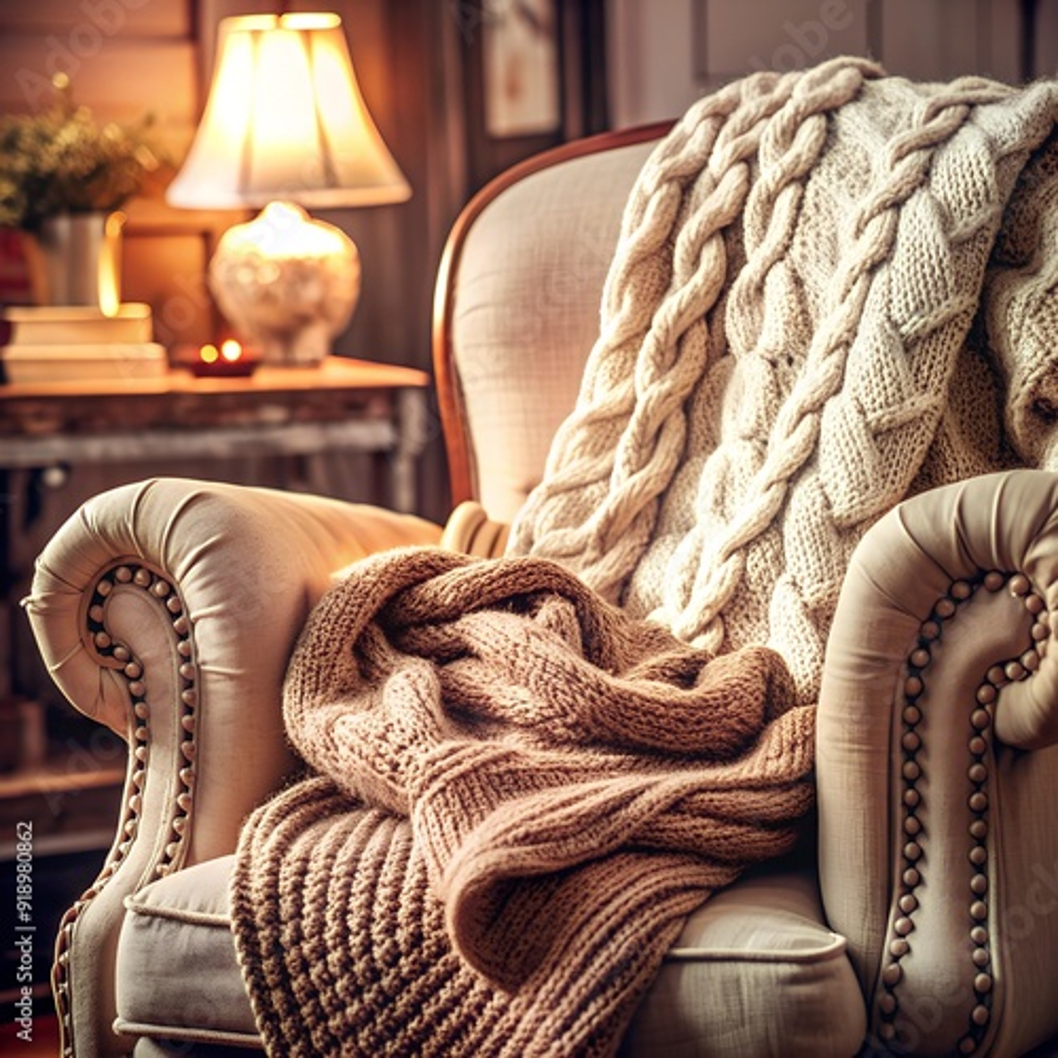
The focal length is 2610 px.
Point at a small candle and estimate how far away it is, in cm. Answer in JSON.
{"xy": [223, 360], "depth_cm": 353.8}
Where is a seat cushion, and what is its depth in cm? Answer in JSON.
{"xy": [183, 961], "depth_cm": 231.2}
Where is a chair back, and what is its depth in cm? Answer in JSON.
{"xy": [527, 309], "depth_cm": 289.1}
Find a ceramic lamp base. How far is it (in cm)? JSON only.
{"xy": [286, 284], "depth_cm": 362.7}
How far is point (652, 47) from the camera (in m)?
3.899
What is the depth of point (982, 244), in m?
2.592
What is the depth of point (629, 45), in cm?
392.7
